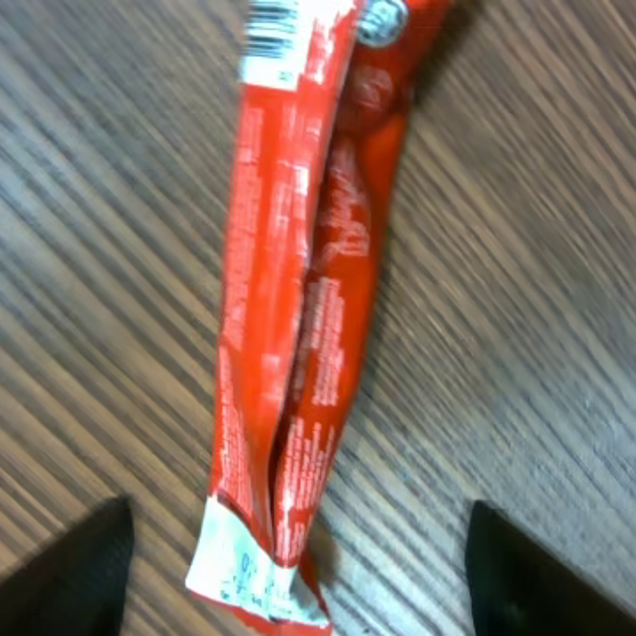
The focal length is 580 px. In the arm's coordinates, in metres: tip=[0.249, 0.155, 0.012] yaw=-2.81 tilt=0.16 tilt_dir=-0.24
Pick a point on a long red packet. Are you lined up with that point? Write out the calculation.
Long red packet: pixel (306, 230)
Going straight down, the gripper lands at: (304, 490)
Offset right in the image ≈ 0.000 m
Offset up in the image ≈ 0.047 m
Image right, in the arm's axes = (cos(yaw), sin(yaw)) = (cos(-2.81), sin(-2.81)) = (-0.946, -0.326)
Image up, in the arm's axes = (-sin(yaw), cos(yaw)) = (0.326, -0.946)
Move = offset right × image right + offset up × image up = 0.000 × (-0.946, -0.326) + 0.047 × (0.326, -0.946) = (0.015, -0.044) m
Target = tip + move = (0.249, 0.155) + (0.015, -0.044) = (0.264, 0.111) m
Distance to move = √(0.015² + (-0.044)²) = 0.046 m
Lined up (within 0.02 m)? 0.046 ≥ 0.02, so no
